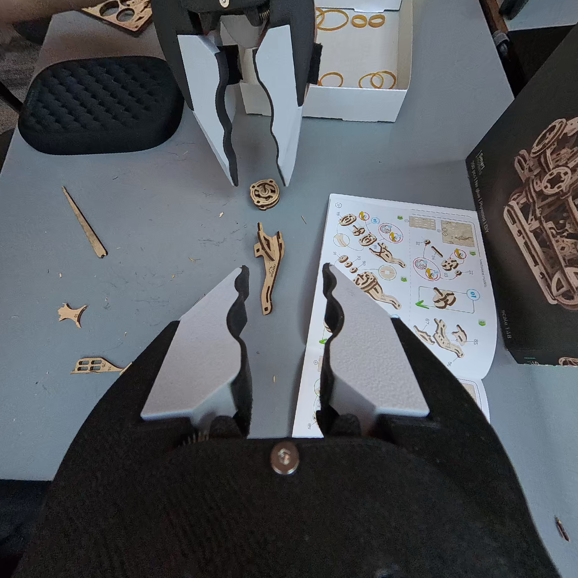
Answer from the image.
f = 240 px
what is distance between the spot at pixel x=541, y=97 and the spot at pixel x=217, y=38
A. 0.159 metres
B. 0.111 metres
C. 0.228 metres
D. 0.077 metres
C

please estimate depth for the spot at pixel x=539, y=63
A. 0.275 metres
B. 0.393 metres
A

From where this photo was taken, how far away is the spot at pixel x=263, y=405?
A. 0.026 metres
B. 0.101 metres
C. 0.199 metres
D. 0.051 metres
C

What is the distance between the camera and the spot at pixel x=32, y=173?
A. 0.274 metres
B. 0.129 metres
A

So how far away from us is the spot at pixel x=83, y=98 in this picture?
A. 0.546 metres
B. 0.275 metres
B

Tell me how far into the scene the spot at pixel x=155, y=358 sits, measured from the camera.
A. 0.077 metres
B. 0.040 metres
A

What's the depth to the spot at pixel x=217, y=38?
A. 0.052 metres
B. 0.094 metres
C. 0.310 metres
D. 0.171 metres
D

